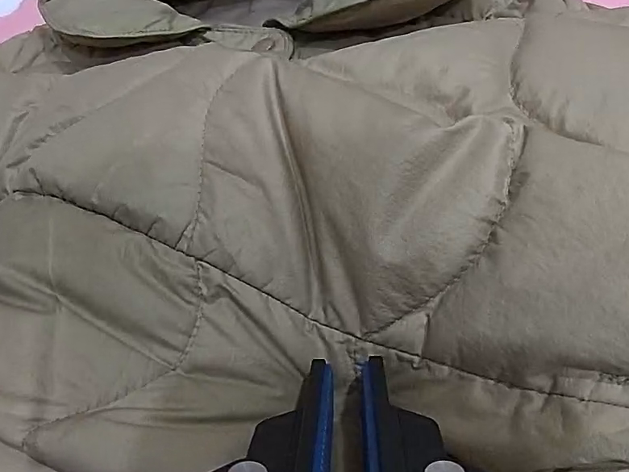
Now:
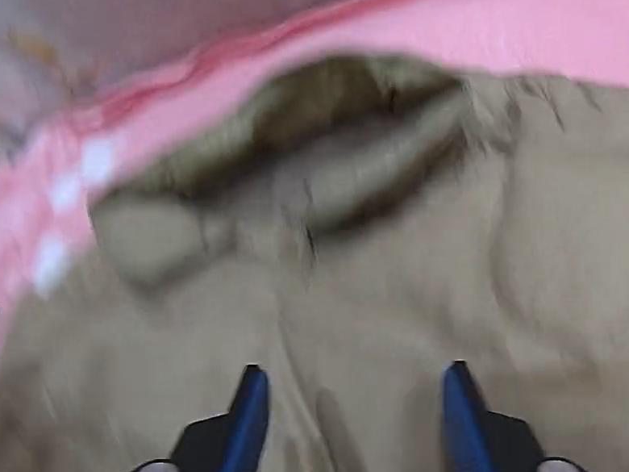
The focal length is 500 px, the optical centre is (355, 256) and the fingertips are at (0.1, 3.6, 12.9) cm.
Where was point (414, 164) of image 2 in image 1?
out of view
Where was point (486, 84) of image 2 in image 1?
out of view
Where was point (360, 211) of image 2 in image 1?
[353, 26]
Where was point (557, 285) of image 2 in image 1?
[583, 104]
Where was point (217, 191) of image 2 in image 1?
[191, 0]
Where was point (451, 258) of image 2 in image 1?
[469, 62]
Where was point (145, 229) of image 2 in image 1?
[108, 5]
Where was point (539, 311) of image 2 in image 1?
[566, 117]
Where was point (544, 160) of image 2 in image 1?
[562, 20]
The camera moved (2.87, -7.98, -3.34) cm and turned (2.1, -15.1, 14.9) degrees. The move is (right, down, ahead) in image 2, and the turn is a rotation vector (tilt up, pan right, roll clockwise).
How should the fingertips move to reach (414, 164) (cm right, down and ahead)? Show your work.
In image 1: out of view, so can't triangulate
Estimated depth ≈ 23.6 cm
Right of the camera = (x - centre x) · depth / focal length = (414 - 355) · 23.6 / 500 = 2.8 cm
Down from the camera = (y - centre y) · depth / focal length = (164 - 256) · 23.6 / 500 = -4.3 cm
From the fingertips = (right, down, depth) - fingertips = (2.8, -4.3, 23.6) - (0.1, 3.6, 12.9) = (2.7, -7.9, 10.7) cm
If I closed now, would that point be between the fingertips? no
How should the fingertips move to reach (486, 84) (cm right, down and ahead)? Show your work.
In image 1: out of view, so can't triangulate
Estimated depth ≈ 24.6 cm
Right of the camera ≈ 6.9 cm
Down from the camera ≈ -9.1 cm
From the fingertips = (right, down, depth) - fingertips = (6.9, -9.1, 24.6) - (0.1, 3.6, 12.9) = (6.8, -12.7, 11.7) cm
If I closed now, would that point be between the fingertips? no
